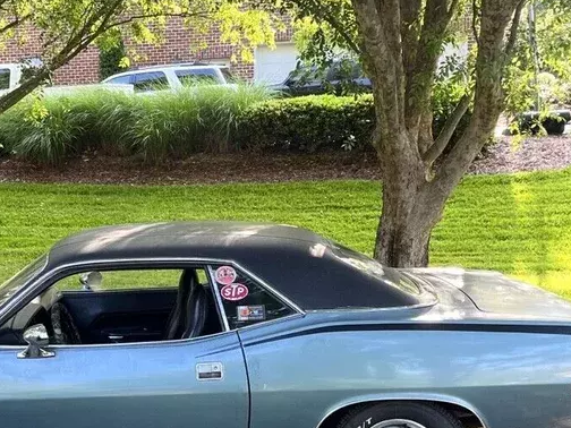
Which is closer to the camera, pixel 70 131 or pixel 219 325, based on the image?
pixel 219 325

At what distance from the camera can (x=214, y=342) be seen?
4.48 m

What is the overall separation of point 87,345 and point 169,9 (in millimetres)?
5344

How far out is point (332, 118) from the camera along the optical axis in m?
16.2

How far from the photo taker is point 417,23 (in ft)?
27.2

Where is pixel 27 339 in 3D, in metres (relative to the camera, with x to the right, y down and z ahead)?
(-1.22, 0.59, 4.42)

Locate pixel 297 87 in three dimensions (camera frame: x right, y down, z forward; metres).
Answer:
(0.18, -2.24, 17.79)

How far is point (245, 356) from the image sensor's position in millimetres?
4425

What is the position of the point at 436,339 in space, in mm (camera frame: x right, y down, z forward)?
(701, 590, 4579)

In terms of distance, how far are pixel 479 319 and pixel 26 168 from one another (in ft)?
42.8

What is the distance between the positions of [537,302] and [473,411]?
0.87 meters

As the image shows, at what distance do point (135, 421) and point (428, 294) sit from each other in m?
1.71

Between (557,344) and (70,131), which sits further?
(70,131)

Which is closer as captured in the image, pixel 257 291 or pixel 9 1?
pixel 257 291

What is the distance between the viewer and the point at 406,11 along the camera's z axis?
27.1 ft

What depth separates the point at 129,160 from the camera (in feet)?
53.6

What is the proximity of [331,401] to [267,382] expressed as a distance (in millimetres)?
308

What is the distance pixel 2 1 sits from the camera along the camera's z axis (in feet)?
26.8

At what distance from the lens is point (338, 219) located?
44.3 feet

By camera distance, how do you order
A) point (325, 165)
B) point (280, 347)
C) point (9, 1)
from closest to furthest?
point (280, 347) < point (9, 1) < point (325, 165)

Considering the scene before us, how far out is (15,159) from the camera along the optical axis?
55.4 feet

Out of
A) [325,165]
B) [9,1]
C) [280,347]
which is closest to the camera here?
[280,347]

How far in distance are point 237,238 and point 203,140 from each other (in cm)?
1173
